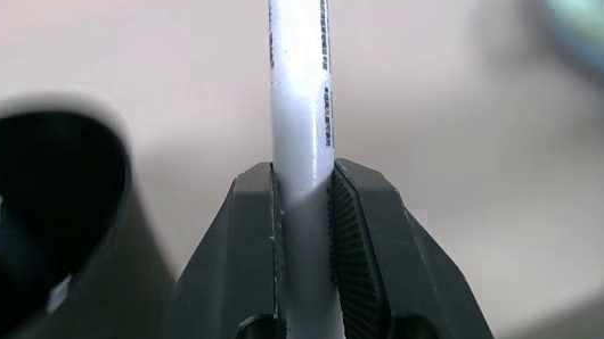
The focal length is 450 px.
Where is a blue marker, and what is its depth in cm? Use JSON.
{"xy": [302, 125], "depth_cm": 9.2}
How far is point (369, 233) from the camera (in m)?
0.067
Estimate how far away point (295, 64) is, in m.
0.093
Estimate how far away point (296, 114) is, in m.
0.093
